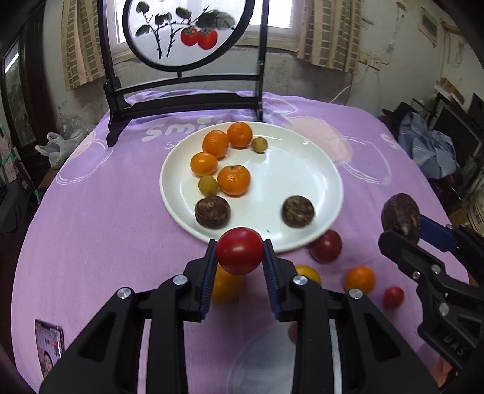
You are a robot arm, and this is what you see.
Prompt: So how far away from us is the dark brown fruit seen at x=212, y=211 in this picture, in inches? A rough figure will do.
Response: 8 in

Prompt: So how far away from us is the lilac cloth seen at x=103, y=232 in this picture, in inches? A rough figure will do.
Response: 8 in

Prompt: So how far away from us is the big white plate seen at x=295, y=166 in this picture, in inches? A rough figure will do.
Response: 12 in

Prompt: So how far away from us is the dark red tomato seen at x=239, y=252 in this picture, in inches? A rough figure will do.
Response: 4 in

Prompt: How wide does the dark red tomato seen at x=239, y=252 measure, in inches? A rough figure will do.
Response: 1 in

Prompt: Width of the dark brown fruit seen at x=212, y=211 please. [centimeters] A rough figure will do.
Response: 4 cm

